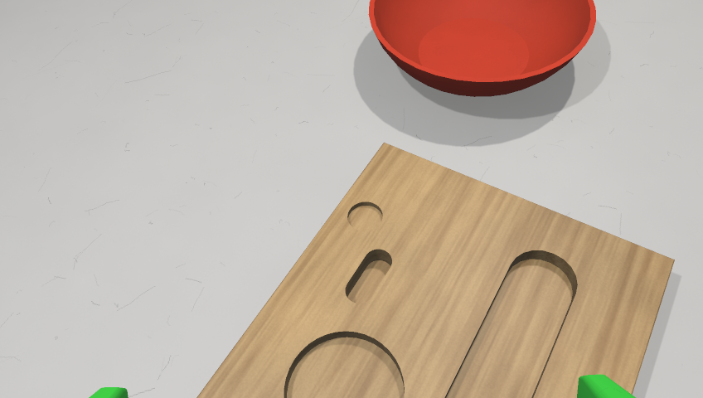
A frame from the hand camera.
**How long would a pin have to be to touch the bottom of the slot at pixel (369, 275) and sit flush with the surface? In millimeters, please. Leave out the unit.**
11

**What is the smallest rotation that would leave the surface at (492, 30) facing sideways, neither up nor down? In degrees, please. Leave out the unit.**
89

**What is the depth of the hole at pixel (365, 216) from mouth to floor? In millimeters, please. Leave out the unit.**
3

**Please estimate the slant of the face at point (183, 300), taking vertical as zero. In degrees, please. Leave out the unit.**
90

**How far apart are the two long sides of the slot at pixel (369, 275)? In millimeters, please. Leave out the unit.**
13

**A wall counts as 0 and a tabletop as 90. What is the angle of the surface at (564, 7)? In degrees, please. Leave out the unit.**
30

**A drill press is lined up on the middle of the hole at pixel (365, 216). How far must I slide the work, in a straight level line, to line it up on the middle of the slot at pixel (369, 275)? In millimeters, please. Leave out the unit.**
31

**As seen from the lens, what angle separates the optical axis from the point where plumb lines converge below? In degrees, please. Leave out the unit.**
36

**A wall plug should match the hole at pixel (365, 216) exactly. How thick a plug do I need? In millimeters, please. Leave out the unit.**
17

